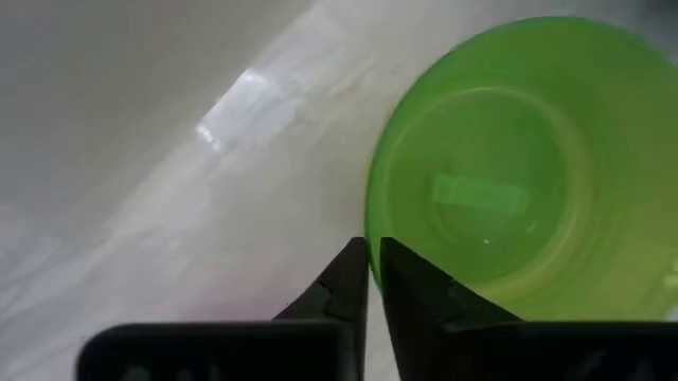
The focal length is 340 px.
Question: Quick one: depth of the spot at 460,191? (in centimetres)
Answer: Roughly 15.1 centimetres.

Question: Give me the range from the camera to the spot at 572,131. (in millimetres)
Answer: Roughly 146 millimetres.

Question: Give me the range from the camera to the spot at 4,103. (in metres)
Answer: Roughly 0.139 metres.

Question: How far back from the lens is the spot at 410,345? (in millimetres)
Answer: Roughly 74 millimetres.

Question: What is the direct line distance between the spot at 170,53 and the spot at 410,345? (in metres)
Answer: Roughly 0.144 metres.

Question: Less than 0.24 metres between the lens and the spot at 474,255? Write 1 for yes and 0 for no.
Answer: 1

